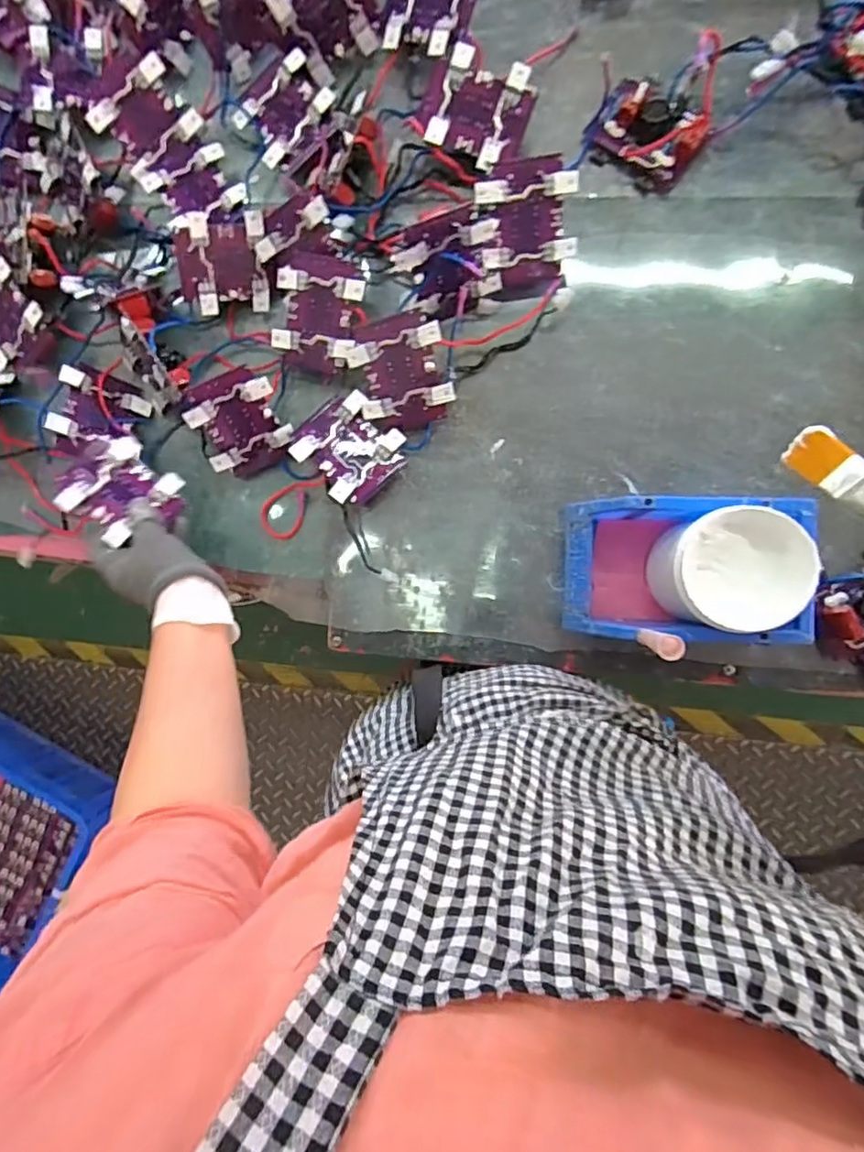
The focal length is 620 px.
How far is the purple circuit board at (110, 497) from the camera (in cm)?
58.0
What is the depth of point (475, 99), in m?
0.553
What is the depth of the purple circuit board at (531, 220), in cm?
55.8
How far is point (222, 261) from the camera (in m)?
0.593
